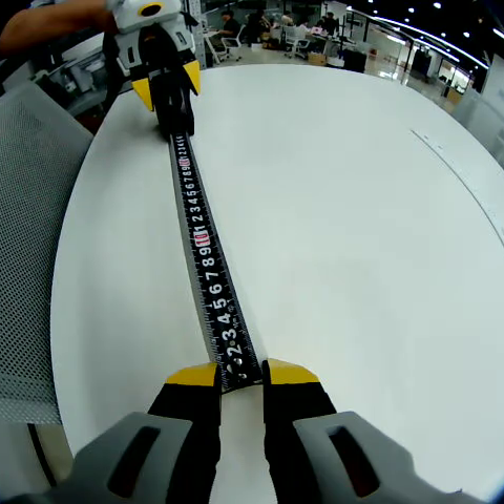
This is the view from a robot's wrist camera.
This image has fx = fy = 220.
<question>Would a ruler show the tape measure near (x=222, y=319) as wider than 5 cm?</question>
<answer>No.</answer>
